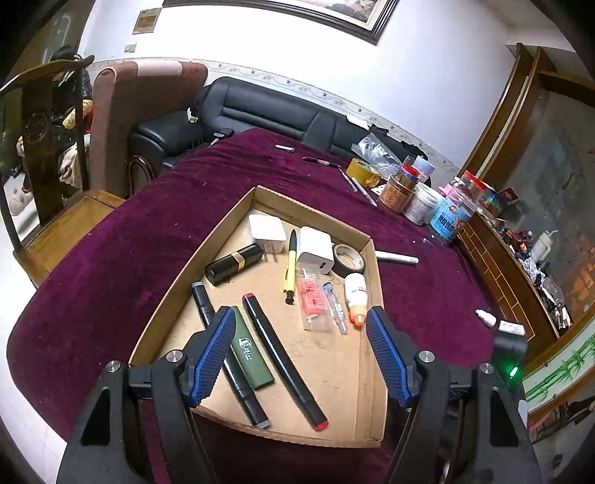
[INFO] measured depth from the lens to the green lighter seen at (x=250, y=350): 6.9 in
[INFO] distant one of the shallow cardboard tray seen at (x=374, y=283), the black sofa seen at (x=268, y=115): The black sofa
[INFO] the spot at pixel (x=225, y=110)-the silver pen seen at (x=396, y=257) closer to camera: The silver pen seen at (x=396, y=257)
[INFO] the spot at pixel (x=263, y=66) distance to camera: 50.0 in
